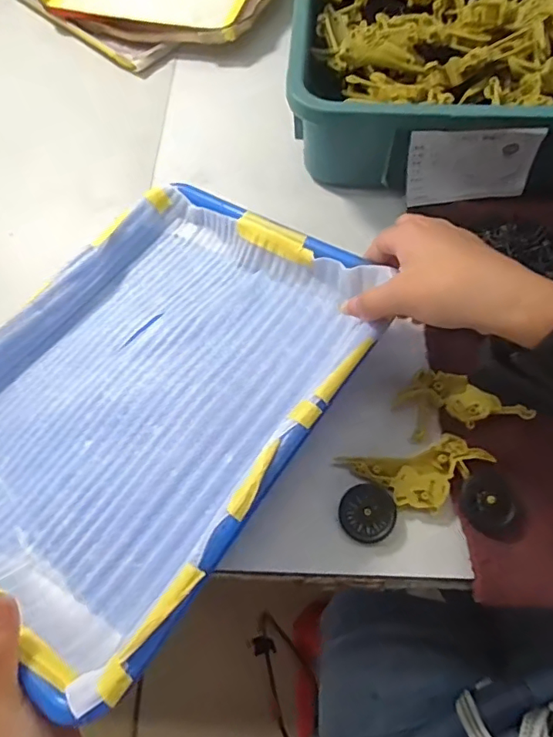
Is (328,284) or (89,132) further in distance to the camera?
(89,132)

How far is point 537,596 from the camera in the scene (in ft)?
1.14

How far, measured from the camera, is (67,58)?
59.0 cm

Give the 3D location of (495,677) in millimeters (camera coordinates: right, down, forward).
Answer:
(203, 285, 499)

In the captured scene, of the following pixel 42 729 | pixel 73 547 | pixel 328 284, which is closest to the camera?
pixel 42 729

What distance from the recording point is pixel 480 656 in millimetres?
506

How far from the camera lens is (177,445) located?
1.184ft

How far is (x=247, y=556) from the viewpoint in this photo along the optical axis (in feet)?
1.22

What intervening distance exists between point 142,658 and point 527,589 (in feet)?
0.79

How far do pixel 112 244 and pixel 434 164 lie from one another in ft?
0.94

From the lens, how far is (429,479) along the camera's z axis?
372 mm

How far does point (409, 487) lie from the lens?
0.37 metres

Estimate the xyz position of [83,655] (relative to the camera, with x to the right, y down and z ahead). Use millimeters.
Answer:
(-106, 158, 301)

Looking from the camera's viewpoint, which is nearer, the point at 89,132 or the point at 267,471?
the point at 267,471

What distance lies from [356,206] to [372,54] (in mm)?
147

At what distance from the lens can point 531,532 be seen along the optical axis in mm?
370

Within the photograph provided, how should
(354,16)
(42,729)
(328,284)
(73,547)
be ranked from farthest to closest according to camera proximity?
1. (354,16)
2. (328,284)
3. (73,547)
4. (42,729)

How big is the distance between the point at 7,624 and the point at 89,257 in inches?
10.52

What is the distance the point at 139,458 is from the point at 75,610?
95 millimetres

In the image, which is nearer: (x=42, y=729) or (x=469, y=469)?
(x=42, y=729)

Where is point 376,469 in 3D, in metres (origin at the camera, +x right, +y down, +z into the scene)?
(0.072, 0.071, 0.381)

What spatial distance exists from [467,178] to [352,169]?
0.10 metres

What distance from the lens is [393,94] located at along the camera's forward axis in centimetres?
47.7
